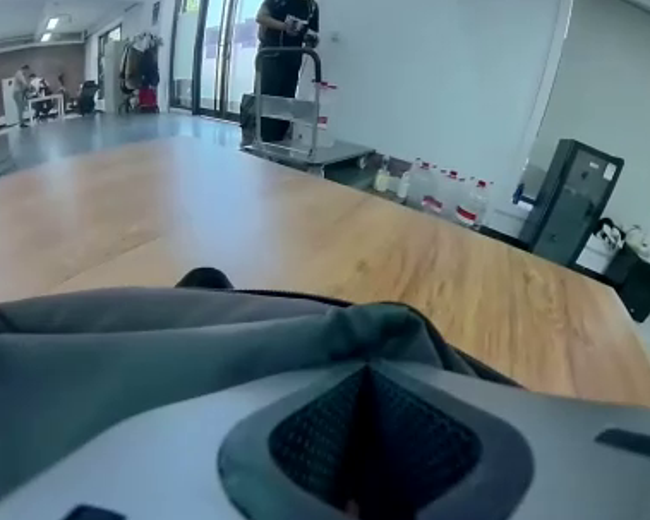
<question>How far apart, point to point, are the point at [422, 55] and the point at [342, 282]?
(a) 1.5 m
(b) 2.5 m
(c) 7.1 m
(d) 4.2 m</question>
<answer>b</answer>
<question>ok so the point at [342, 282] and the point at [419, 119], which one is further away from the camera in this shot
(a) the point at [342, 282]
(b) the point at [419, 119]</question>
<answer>b</answer>
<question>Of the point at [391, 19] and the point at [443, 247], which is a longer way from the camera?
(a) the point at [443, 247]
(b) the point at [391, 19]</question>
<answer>b</answer>
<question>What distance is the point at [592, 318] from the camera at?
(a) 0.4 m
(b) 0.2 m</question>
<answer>b</answer>
